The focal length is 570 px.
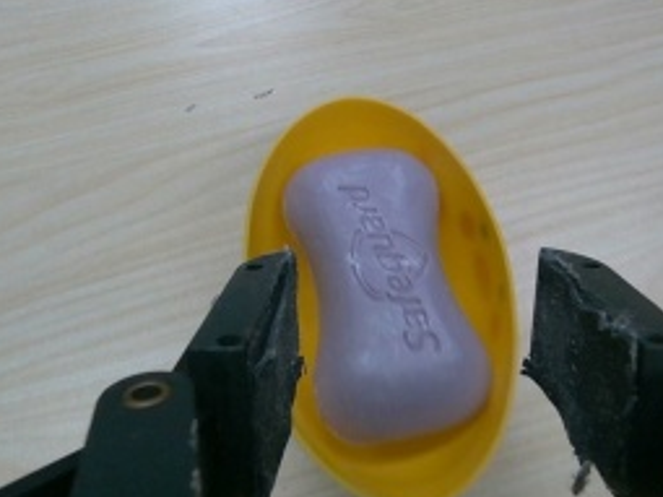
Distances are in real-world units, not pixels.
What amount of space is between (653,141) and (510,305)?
13.8cm

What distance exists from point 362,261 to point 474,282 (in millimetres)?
38

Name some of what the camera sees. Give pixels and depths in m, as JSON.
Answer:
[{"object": "soap", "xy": [386, 292], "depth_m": 0.160}, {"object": "dish", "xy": [393, 477], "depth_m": 0.153}]

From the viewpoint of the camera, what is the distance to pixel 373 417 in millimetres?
150

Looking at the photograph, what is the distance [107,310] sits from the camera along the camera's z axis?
0.219 metres

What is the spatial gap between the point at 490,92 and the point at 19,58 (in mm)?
217

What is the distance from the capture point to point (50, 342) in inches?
8.44

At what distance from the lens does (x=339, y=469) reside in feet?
0.499

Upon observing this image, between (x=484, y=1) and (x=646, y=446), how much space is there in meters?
0.260

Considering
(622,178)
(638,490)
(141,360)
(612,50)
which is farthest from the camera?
(612,50)

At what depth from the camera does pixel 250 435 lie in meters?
0.073

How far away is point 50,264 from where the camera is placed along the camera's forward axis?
0.745 feet

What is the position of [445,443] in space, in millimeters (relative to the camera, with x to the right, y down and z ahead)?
(32, 54, 155)

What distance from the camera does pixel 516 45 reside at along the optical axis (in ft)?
0.874

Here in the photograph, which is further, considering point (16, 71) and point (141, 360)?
point (16, 71)

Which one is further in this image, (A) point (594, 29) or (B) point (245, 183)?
(A) point (594, 29)

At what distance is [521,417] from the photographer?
0.197m

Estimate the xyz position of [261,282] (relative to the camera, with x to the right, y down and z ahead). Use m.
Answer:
(-0.011, 0.005, 0.090)
